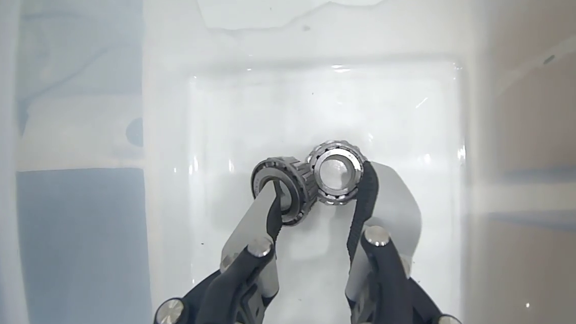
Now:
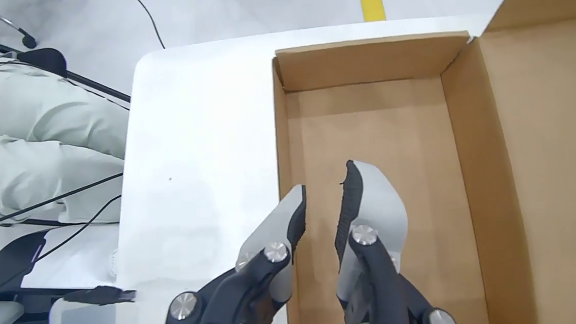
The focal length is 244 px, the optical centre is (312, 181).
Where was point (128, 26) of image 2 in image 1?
out of view
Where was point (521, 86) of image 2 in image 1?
out of view
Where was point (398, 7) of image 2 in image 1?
out of view
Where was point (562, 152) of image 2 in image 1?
out of view
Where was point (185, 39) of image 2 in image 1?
out of view
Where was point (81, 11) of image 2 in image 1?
out of view
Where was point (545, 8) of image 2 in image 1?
out of view
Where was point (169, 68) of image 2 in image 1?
out of view
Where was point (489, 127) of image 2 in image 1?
out of view
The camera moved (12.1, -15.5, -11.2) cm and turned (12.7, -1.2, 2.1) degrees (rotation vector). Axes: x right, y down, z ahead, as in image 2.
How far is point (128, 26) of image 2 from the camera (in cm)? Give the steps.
In image 1: out of view, so can't triangulate
Estimated depth ≈ 108.6 cm
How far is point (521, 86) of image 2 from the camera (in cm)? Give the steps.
In image 1: out of view, so can't triangulate
Estimated depth ≈ 21.5 cm
